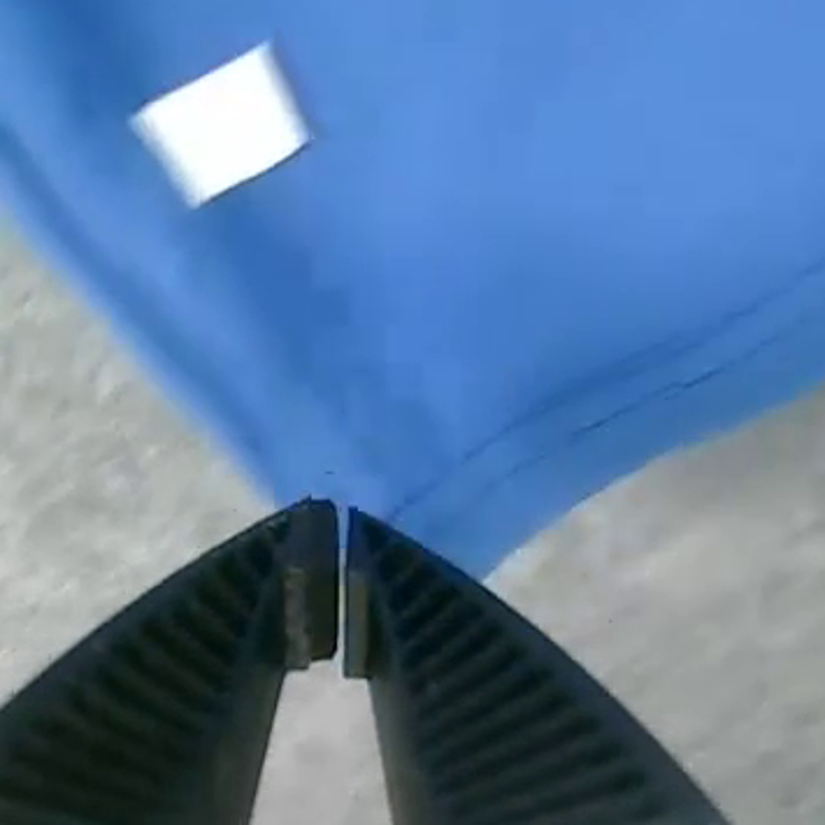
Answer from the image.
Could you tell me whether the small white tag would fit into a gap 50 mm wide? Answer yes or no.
yes
